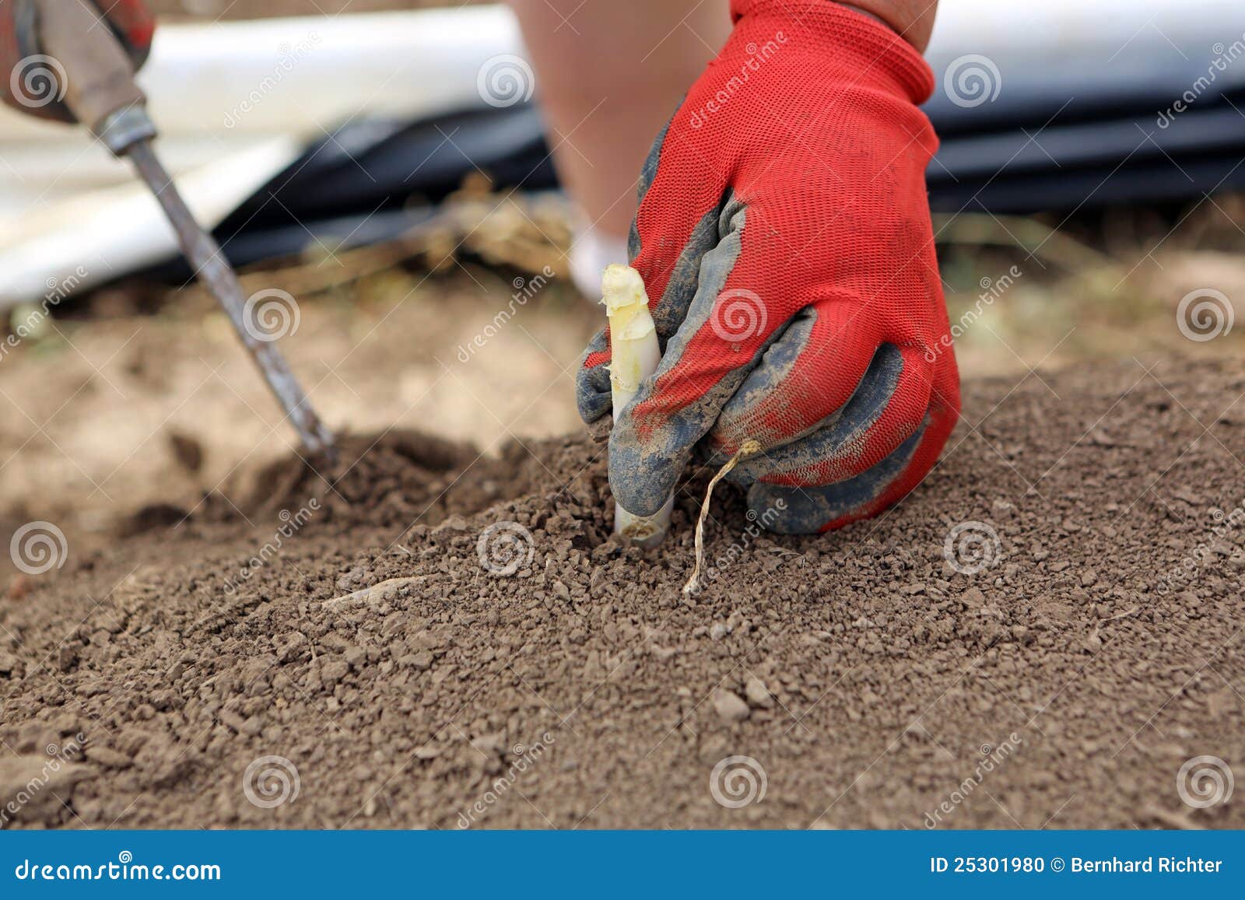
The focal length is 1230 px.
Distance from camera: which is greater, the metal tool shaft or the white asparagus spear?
The metal tool shaft.
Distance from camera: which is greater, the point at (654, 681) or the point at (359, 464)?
The point at (359, 464).
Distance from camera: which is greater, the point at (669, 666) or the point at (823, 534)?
The point at (823, 534).
